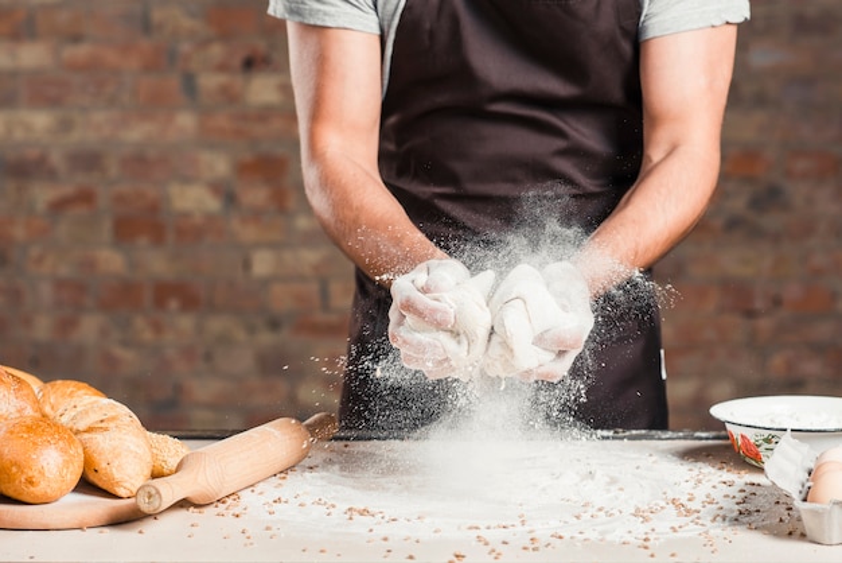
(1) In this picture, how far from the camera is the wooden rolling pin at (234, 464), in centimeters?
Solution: Approximately 178 centimeters
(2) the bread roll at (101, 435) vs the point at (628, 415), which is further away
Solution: The point at (628, 415)
